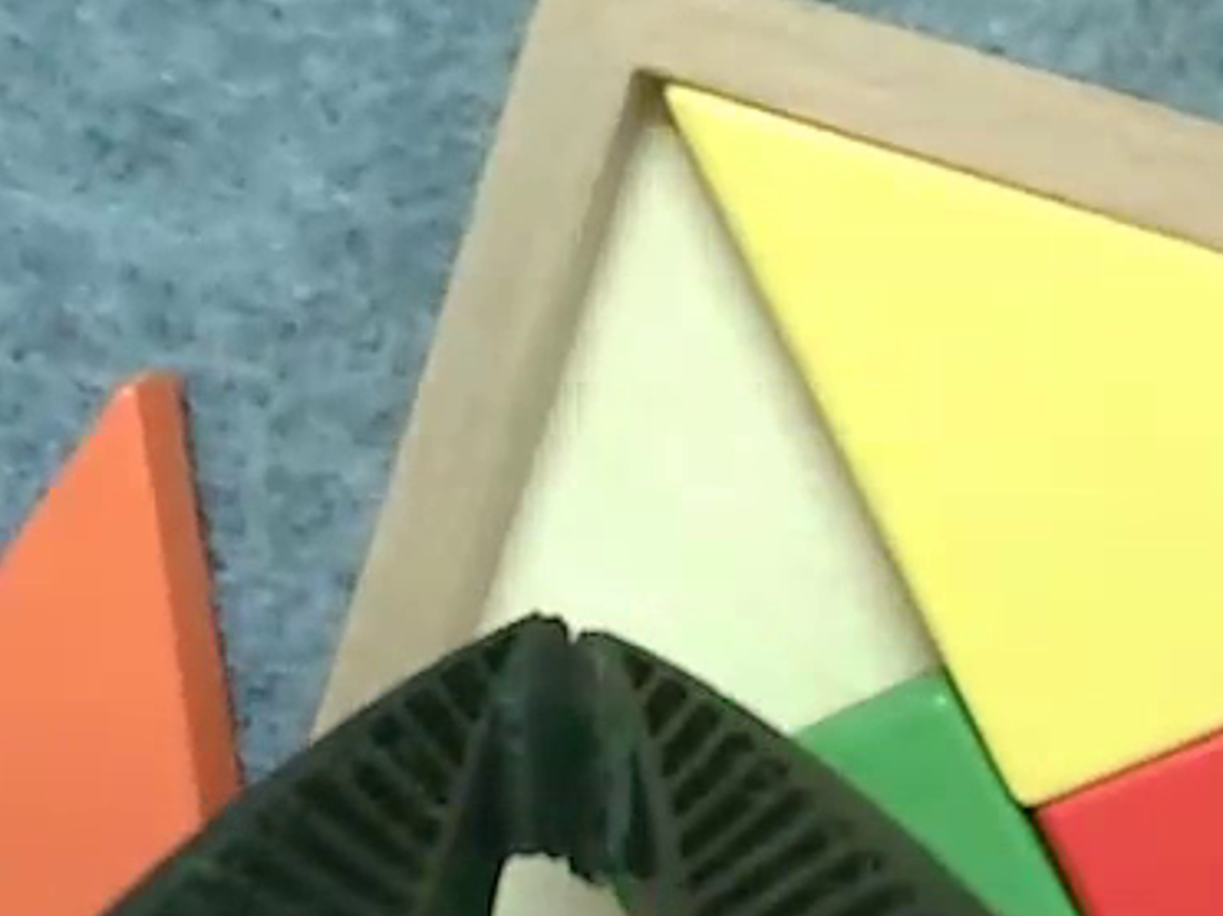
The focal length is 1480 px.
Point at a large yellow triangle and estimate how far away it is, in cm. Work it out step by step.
Pixel: (1181, 482)
Endpoints: (1026, 797), (1196, 250)
Size in the image = √((1196 - 1026)² + (797 - 250)²) = 573 px
Physical size ≈ 4.7 cm
Depth = focal length · physical size / size in the image = 1480 · 4.7 / 573 = 12.1 cm
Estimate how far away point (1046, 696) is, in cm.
12.2
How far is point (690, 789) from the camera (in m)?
0.11
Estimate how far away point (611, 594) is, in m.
0.14
